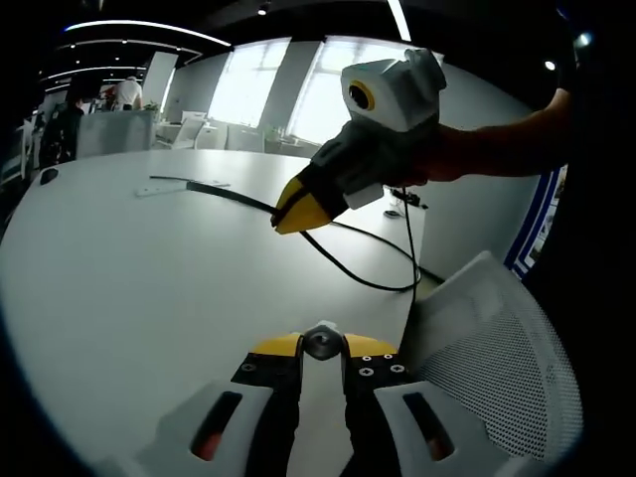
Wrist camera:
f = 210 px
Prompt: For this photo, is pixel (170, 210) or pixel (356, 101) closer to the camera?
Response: Pixel (356, 101)

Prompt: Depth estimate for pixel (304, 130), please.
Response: Roughly 2.96 m

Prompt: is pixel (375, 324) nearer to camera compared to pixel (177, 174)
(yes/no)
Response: Yes

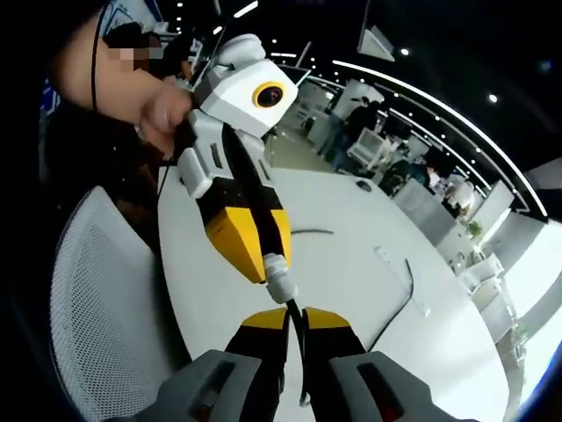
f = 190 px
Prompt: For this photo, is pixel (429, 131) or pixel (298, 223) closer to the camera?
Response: Pixel (298, 223)

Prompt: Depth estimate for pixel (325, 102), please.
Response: Roughly 3.84 m

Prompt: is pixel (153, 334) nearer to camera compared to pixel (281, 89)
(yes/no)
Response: No

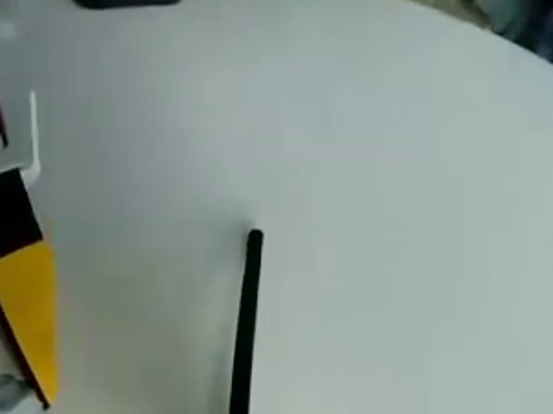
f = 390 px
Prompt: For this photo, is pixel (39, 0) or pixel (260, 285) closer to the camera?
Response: Pixel (260, 285)

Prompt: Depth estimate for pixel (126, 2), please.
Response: Roughly 0.26 m

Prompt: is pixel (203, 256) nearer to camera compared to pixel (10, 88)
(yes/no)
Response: No

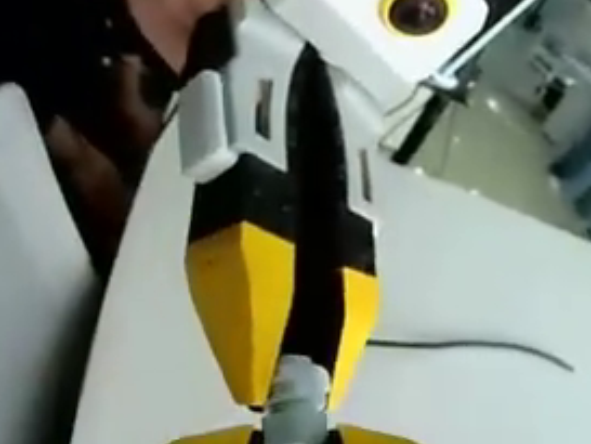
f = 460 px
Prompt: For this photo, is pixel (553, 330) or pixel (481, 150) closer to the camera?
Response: Pixel (553, 330)

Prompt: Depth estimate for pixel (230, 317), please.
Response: Roughly 0.11 m

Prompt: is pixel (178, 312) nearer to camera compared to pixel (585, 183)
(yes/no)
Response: Yes

